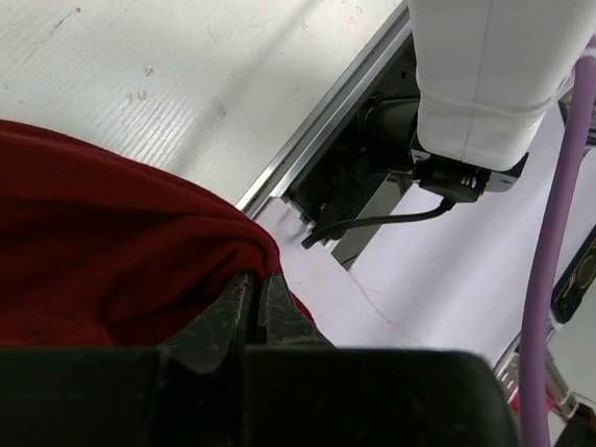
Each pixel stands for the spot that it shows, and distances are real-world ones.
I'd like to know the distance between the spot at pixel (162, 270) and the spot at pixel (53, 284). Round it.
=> Approx. 2 inches.
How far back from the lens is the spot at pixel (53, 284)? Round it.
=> Approx. 7 inches.
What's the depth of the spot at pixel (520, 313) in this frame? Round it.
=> Approx. 25 inches.
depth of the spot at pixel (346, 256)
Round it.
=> Approx. 15 inches.
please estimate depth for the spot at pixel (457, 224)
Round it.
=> Approx. 19 inches.
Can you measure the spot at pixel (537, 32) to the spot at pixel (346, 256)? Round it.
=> Approx. 11 inches.
